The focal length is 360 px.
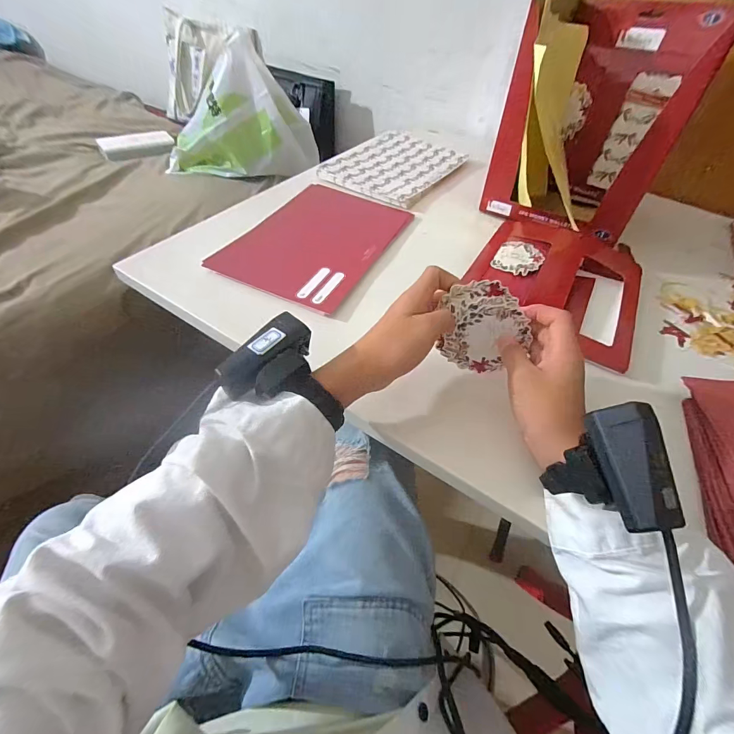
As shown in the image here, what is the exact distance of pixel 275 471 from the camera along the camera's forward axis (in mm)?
221

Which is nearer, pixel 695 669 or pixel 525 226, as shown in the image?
pixel 695 669

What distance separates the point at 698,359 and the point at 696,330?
4.7 cm

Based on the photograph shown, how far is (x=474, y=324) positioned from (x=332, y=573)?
10.41 inches

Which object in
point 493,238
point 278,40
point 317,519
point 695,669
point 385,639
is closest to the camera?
point 695,669

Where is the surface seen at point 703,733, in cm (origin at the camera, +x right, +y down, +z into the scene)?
(16.4, 17.9, 17.4)

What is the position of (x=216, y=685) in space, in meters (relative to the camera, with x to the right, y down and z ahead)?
(-0.124, 0.262, 0.293)

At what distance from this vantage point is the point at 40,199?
0.716m

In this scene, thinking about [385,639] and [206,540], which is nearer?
[206,540]

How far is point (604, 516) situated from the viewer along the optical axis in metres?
0.220

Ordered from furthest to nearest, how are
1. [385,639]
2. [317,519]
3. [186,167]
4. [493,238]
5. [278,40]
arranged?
[278,40] > [186,167] > [493,238] > [317,519] > [385,639]

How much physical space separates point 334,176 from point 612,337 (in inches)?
18.57

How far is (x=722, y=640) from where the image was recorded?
0.181 metres

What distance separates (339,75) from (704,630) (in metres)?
1.119

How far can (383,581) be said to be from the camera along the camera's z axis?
326 millimetres

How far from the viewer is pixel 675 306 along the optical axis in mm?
453

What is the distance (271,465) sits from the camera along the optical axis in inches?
8.65

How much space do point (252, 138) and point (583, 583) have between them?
0.910 m

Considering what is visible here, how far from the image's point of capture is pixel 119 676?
0.158 metres

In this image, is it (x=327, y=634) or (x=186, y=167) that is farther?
(x=186, y=167)

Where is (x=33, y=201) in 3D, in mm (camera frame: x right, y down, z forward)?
(-658, -327, 705)

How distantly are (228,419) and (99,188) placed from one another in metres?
0.842

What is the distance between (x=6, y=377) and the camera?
1.721ft
